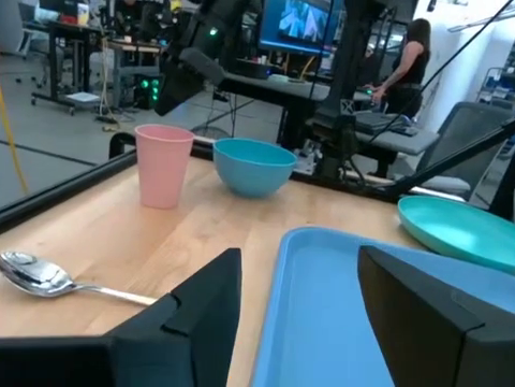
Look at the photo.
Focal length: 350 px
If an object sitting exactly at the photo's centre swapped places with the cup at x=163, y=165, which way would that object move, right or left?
left
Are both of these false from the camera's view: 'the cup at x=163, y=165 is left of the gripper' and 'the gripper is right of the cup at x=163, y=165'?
no
